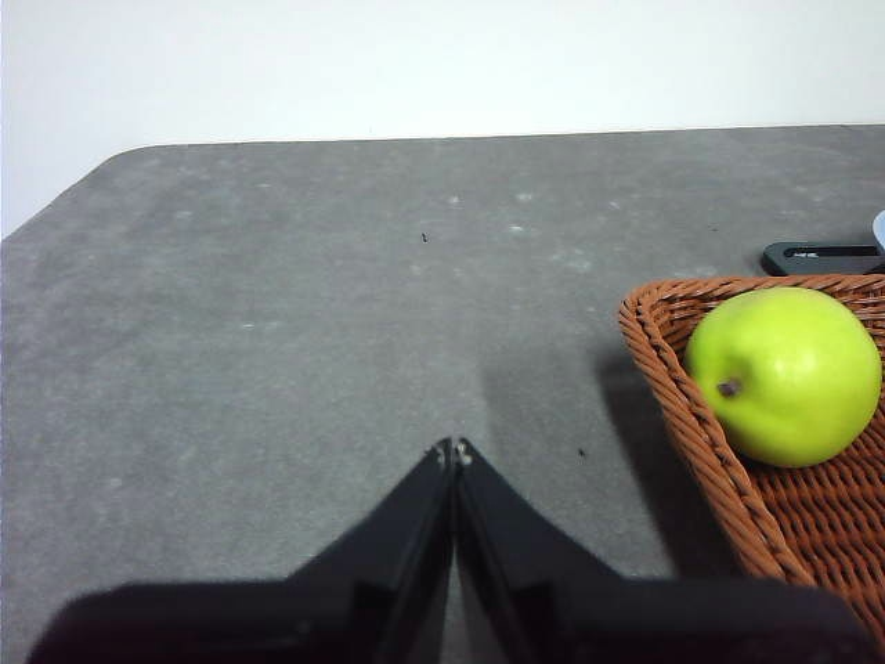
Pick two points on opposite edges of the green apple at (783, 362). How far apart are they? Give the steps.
Actual span: about 7.1 cm
Opposite edges: (739, 294), (842, 452)
Span in the image = sqrt((842 - 739)^2 + (452 - 294)^2) = 189 px
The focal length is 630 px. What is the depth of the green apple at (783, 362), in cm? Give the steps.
Distance from the camera = focal length * actual span / span in the image = 630 * 7.1 / 189 = 23.7 cm
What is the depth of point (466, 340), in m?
0.379
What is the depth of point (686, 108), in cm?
75.1
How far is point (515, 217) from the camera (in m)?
0.537
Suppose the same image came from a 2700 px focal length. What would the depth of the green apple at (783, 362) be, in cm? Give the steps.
Distance from the camera = focal length * actual span / span in the image = 2700 * 7.1 / 189 = 101.4 cm
